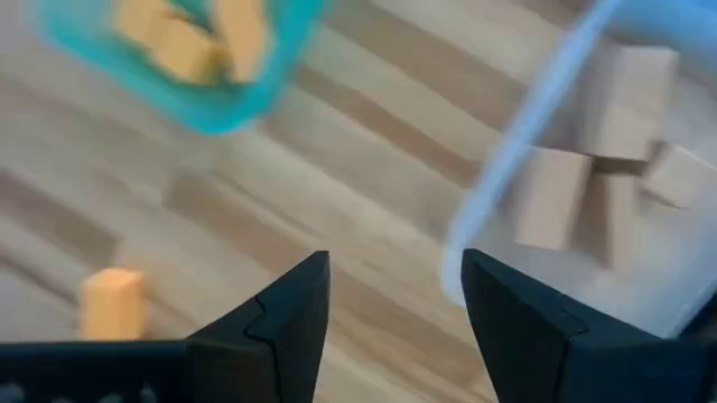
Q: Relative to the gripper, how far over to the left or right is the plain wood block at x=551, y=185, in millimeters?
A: 103 millimeters right
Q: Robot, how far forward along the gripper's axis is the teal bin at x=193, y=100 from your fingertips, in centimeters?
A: 13.7 centimeters
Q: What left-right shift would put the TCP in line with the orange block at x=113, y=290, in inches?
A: 8.1 inches left
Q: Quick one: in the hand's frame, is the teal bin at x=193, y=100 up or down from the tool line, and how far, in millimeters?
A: 36 millimeters up
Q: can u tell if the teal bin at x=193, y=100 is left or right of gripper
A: left
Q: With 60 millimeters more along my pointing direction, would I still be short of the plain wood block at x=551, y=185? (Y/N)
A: Y
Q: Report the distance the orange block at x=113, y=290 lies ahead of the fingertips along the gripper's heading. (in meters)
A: 0.140 meters
